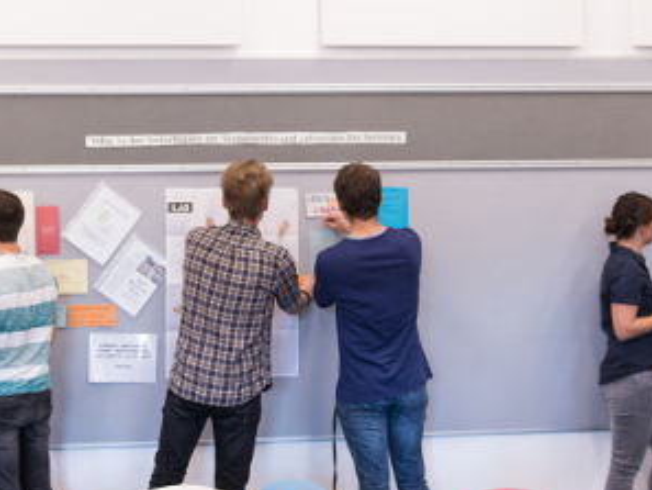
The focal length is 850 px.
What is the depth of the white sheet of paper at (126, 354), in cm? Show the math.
Endpoints: (88, 357), (156, 357)
Real size ≈ 28.2 cm
Apparent size = 156 − 88 = 68 px
Distance from the camera = focal length × real size / apparent size = 850 × 28.2 / 68 = 352.5 cm
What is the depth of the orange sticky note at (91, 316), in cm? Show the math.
Endpoints: (67, 315), (117, 315)
Real size ≈ 20.6 cm
Apparent size = 117 − 67 = 50 px
Distance from the camera = focal length × real size / apparent size = 850 × 20.6 / 50 = 350.2 cm
